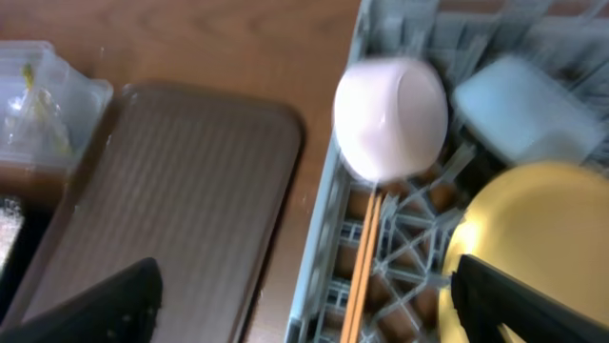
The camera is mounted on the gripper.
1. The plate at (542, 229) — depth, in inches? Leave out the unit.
9.8
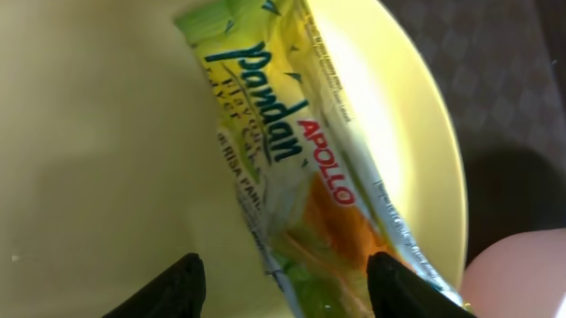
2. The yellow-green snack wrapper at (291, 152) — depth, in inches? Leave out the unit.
3.9
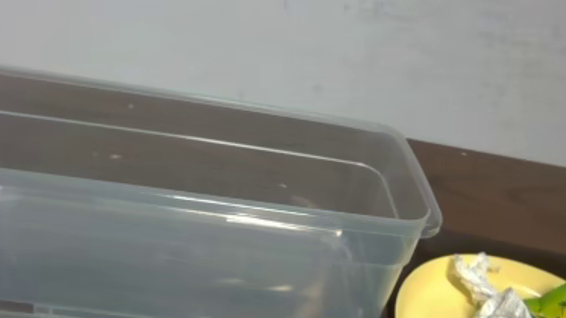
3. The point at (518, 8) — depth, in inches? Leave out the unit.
21.7
